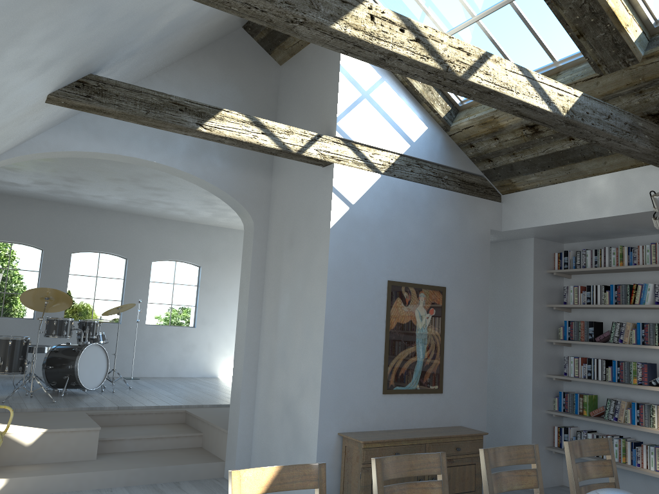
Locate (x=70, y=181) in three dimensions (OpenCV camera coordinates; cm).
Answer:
(-371, -93, 817)

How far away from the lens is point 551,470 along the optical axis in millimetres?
6380

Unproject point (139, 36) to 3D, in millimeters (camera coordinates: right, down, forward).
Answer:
(-1327, -1471, 3997)

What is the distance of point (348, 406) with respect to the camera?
503 cm

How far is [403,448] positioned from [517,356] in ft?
7.54

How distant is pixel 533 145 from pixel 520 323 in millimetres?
2172

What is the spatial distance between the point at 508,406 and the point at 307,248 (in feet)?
10.3

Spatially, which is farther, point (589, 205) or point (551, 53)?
point (589, 205)

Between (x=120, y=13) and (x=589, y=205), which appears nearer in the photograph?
(x=120, y=13)

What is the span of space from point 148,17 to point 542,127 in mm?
3507

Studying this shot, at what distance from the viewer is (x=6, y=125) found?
406cm

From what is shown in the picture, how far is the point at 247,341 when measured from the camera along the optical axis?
593 centimetres

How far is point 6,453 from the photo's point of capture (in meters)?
5.33

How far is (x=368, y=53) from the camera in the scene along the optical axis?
3078mm

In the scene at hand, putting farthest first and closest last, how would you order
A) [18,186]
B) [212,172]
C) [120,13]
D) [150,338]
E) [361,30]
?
[150,338] > [18,186] > [212,172] > [120,13] > [361,30]

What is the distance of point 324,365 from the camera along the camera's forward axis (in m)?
4.93

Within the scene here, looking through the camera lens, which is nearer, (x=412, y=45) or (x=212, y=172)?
(x=412, y=45)

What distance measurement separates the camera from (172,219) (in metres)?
10.9

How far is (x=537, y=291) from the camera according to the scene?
6511 mm

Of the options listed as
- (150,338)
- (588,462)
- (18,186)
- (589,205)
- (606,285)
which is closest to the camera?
(588,462)

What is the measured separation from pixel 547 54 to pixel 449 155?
1402 millimetres

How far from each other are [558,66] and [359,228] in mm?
2202

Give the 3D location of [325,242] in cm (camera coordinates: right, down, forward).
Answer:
(-4, -4, 512)
